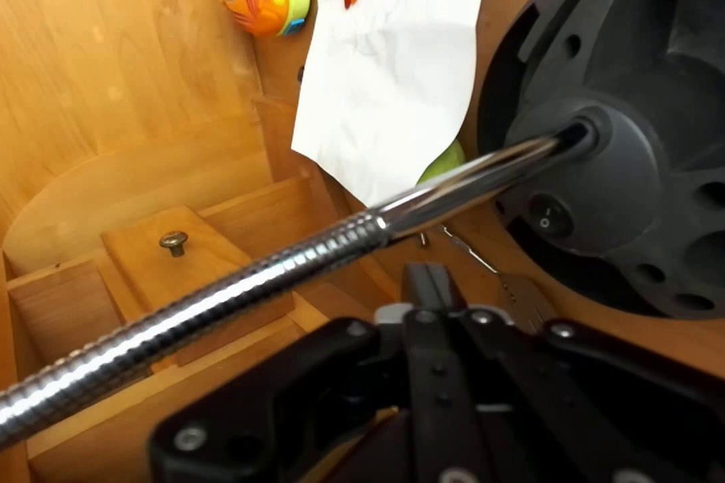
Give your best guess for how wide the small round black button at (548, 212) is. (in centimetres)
1.7 cm
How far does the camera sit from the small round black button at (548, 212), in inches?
8.4 in
